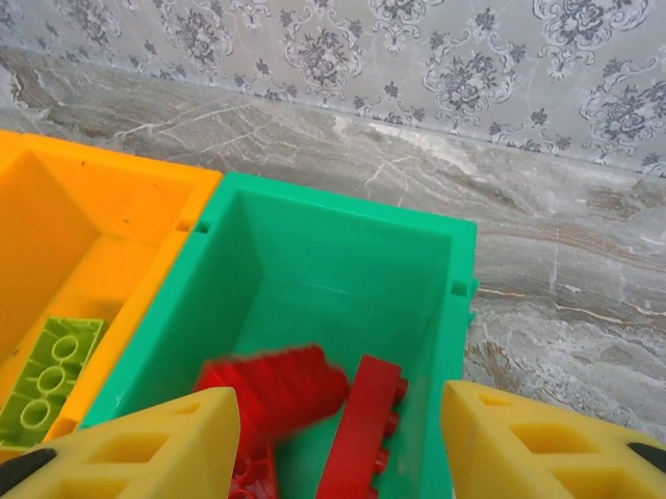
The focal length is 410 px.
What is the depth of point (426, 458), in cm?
12.7
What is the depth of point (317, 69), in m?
0.338
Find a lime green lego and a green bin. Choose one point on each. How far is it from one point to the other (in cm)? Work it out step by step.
Lime green lego: pixel (68, 342), depth ≈ 20.9 cm
Green bin: pixel (283, 265), depth ≈ 22.7 cm
Gap across the image ≈ 11.7 cm
Depth gap = 22.7 - 20.9 = 1.8 cm
Total distance = √(gap across the image² + depth gap²) = √(11.7² + 1.8²) = 11.8 cm
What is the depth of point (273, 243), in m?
0.214
